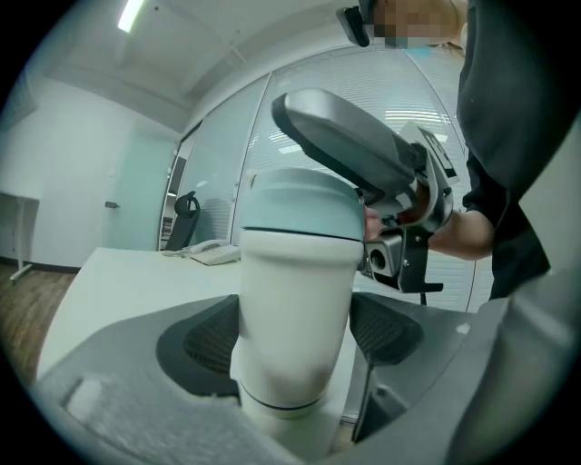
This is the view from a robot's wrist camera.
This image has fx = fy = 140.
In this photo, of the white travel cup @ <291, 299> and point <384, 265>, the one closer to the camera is the white travel cup @ <291, 299>.
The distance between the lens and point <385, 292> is 0.385 m.
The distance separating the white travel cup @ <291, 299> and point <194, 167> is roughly 1.642 m.
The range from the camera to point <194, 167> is 1.164 m.
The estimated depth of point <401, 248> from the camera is 0.086 m.
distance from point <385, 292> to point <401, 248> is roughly 0.426 m
